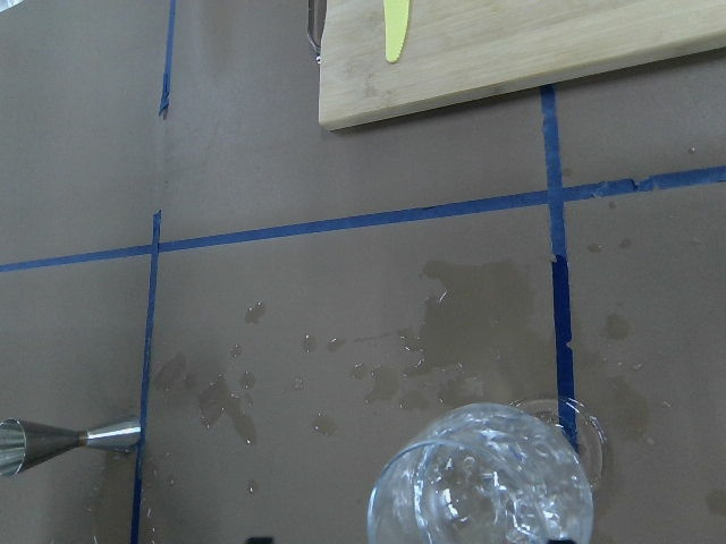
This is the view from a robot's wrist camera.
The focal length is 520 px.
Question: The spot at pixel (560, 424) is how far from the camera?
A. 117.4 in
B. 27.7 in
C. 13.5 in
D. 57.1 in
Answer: C.

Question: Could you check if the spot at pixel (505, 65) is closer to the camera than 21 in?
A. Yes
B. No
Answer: A.

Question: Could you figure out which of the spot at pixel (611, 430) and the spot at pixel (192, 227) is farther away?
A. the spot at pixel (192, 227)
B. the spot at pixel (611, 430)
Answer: A.

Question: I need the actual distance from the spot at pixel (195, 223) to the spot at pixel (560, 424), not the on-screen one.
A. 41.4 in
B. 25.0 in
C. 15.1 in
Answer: C.

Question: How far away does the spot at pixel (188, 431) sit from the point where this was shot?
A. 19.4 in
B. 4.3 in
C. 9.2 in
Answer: A.

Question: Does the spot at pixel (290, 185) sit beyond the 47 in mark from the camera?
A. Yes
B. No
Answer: B.

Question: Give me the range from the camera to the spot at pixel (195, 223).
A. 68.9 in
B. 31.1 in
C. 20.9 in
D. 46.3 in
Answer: C.

